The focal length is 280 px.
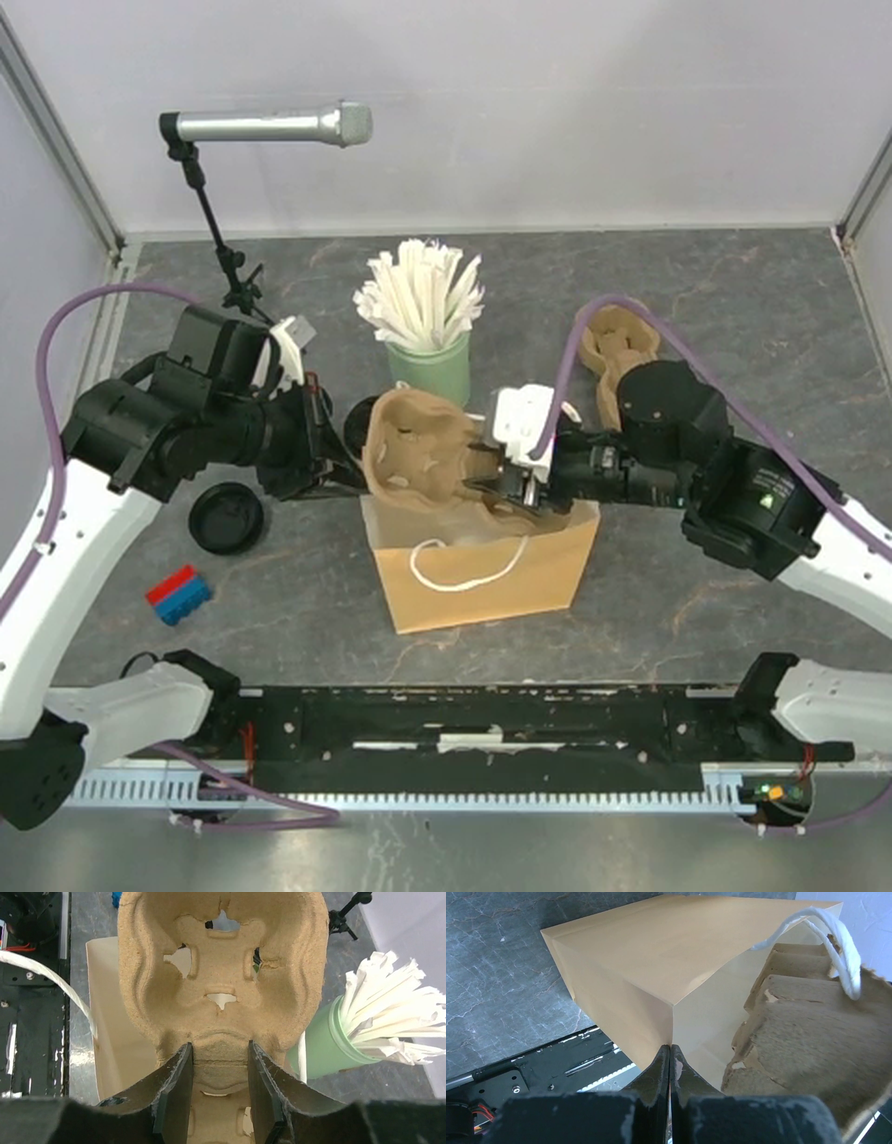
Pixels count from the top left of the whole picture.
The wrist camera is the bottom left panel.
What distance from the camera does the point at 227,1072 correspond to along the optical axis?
152 millimetres

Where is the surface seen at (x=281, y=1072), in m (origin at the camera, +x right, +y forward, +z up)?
(0.022, 0.102, -0.020)

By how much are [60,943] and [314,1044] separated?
44.5cm

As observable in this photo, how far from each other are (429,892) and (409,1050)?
0.51 meters

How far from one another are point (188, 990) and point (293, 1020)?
0.206 feet

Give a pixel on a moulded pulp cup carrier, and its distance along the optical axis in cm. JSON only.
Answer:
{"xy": [221, 960], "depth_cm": 16.7}

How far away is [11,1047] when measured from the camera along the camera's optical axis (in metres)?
0.38

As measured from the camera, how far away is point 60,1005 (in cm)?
42.2

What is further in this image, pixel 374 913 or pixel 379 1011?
pixel 374 913

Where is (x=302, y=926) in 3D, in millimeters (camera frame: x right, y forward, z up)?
(38, 133, 45)

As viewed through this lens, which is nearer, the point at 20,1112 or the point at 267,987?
the point at 20,1112

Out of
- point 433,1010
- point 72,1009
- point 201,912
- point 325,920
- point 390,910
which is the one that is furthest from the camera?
point 390,910

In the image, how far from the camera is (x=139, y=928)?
0.418 ft

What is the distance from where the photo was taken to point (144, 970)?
0.14m

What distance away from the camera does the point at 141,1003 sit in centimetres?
13.7

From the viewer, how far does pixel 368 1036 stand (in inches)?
13.93

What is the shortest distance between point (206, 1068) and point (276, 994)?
5.7 cm

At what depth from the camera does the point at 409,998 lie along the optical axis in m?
0.37
